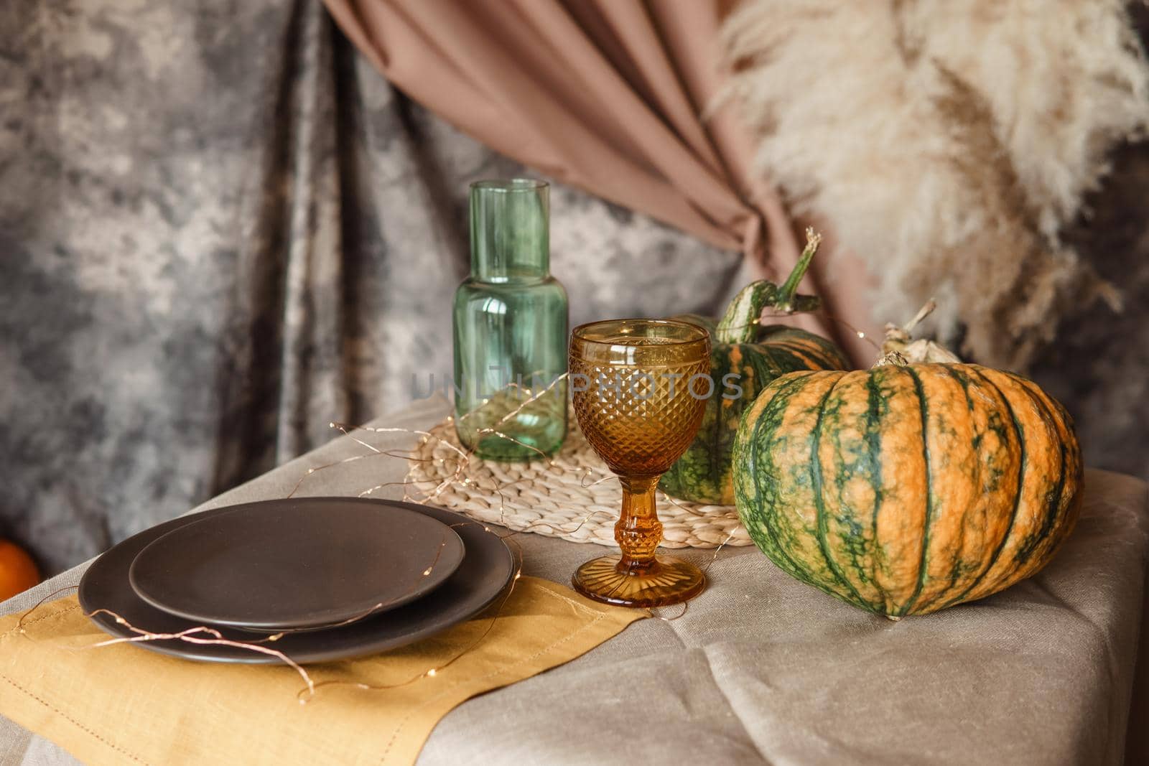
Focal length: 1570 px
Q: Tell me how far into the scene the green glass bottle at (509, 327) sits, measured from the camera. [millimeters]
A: 1239 millimeters
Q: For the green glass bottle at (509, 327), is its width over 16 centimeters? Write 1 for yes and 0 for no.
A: 0
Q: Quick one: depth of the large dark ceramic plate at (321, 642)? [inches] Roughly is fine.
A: 33 inches
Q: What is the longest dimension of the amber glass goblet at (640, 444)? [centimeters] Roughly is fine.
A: 17 centimeters
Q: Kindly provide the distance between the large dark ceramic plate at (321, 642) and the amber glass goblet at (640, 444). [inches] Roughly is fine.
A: 9 inches
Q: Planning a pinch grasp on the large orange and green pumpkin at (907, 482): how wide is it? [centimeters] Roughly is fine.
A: 20 centimeters
